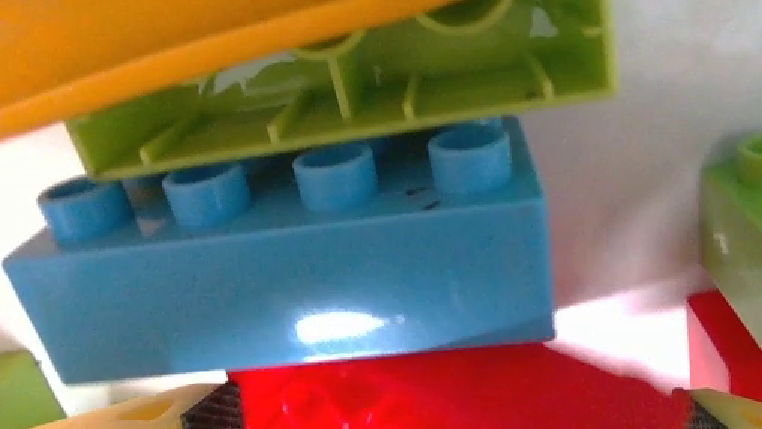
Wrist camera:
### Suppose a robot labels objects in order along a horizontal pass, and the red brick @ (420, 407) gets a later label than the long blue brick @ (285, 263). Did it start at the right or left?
Left

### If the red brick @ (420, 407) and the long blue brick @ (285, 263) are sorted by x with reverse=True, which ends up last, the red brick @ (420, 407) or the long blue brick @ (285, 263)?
The long blue brick

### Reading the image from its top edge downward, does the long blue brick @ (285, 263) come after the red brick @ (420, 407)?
No

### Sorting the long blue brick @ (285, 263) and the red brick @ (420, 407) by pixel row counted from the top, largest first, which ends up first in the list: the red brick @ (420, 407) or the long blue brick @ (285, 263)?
The red brick

